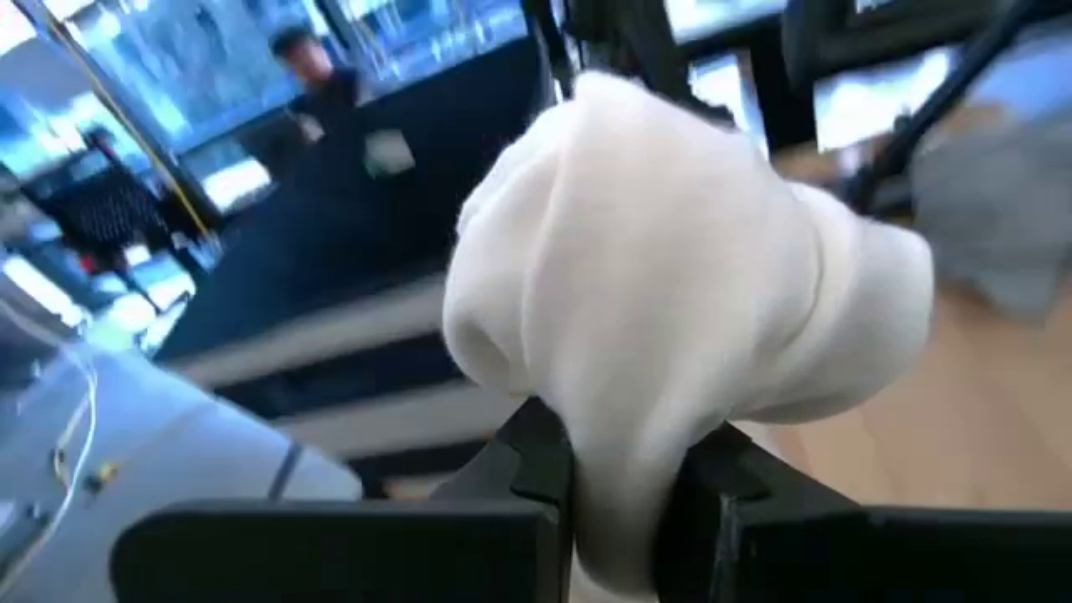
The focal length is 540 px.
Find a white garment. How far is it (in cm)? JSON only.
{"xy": [679, 295], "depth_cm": 7.4}
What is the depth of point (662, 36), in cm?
20.3
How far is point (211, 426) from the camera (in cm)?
244.7
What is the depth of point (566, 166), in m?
0.08
